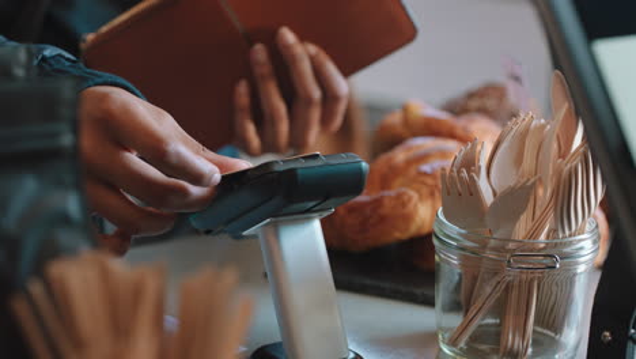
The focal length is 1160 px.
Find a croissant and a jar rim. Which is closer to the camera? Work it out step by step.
Croissant: at (394, 197), depth ~ 87.2 cm
Jar rim: at (464, 233), depth ~ 71.1 cm
Depths: 71.1 < 87.2
Answer: jar rim
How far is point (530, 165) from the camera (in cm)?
69.1
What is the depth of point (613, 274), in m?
0.687
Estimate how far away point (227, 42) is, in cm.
94.1
